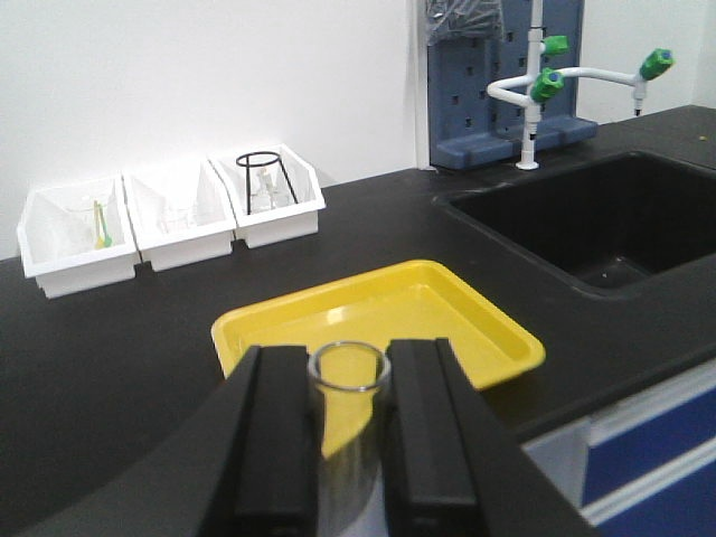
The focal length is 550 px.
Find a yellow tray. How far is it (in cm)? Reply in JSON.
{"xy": [411, 299], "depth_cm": 78.0}
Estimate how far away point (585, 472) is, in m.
0.68
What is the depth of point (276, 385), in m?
0.11
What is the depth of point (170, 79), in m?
1.02
